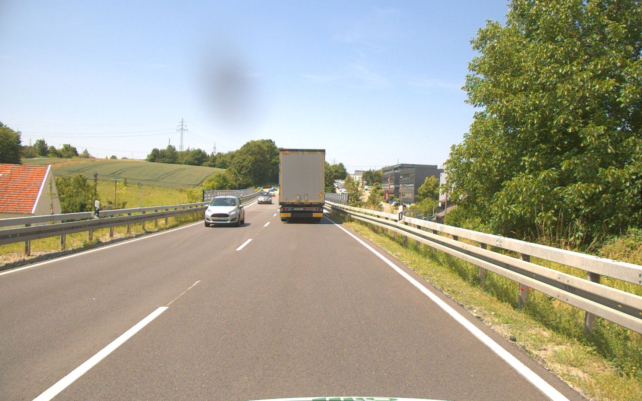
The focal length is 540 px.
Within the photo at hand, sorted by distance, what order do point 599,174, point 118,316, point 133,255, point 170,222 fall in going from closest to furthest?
point 118,316 → point 133,255 → point 599,174 → point 170,222

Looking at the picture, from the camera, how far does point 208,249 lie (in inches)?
614

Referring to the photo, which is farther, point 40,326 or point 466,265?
point 466,265

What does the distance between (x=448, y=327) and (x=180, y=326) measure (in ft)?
10.3

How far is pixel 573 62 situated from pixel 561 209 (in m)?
4.35

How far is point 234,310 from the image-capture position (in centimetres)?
722

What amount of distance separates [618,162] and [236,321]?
14143mm

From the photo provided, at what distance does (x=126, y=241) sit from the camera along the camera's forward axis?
1772 cm

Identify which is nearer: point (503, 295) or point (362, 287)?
point (503, 295)

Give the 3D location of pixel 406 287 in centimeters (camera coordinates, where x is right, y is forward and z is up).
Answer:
(137, 923, -147)

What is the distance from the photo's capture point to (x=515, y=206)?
18544 mm

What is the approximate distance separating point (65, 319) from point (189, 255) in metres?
7.26

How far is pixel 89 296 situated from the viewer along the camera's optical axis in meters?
8.06

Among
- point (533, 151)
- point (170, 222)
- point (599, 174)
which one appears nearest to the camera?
point (599, 174)

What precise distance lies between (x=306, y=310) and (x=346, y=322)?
822mm

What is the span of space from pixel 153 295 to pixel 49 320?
1.78m

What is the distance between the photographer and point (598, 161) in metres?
15.8

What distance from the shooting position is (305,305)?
7.65 metres

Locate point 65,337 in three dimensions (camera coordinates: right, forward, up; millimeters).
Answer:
(-2848, 5888, -1457)

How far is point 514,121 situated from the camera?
19294mm

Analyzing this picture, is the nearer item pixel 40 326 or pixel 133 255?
pixel 40 326

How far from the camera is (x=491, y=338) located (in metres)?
5.93

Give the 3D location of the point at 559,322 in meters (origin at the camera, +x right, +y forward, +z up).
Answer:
(2.93, 6.79, -1.51)
